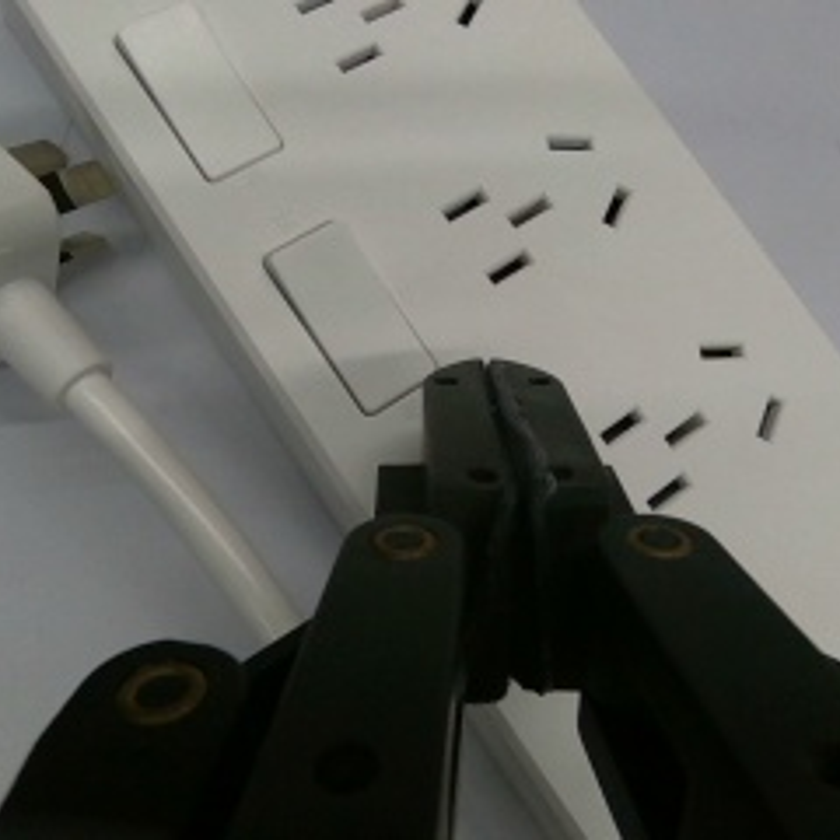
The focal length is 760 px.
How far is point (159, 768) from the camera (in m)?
0.053
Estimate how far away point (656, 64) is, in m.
0.170
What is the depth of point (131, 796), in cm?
5.1
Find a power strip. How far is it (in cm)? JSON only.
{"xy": [421, 190], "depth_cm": 12.5}
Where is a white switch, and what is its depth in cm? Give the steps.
Pixel: (169, 43)
Endpoints: (162, 114), (232, 68)
Apparent size = √((232 − 162)² + (114 − 68)²) = 84 px
True size ≈ 1.4 cm
Distance = focal length × true size ÷ apparent size = 760 × 1.4 ÷ 84 = 12.7 cm
